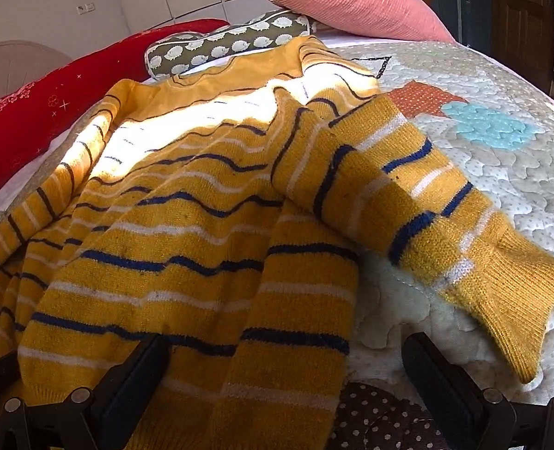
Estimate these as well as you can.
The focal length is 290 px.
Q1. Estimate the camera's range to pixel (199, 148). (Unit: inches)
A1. 9.1 inches

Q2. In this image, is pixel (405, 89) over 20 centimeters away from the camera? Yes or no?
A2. Yes

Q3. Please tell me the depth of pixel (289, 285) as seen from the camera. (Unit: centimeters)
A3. 10.6 centimeters

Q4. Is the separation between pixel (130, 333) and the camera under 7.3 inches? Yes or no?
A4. Yes

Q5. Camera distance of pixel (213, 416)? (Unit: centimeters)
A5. 7.4 centimeters

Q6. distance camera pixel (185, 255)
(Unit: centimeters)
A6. 13.5 centimeters

